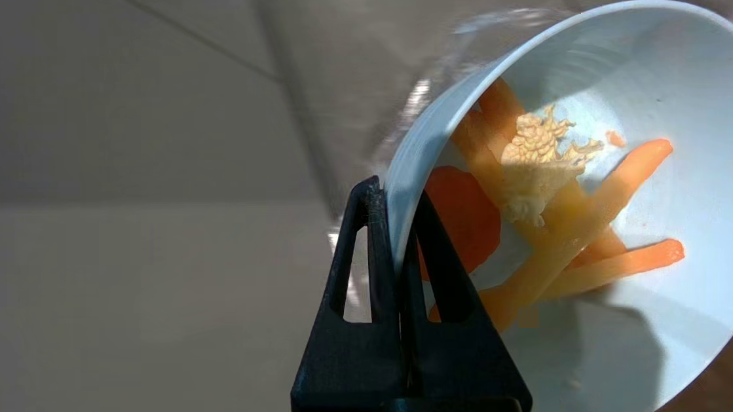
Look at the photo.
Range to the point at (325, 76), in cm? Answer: I'd say 47.4cm.
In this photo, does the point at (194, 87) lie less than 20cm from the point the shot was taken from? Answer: No
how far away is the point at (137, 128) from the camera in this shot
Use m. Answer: 0.319m or so.
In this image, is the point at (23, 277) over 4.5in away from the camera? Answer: Yes
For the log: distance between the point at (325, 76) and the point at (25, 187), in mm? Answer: My estimate is 316mm.
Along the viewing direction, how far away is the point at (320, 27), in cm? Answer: The depth is 47.8cm.
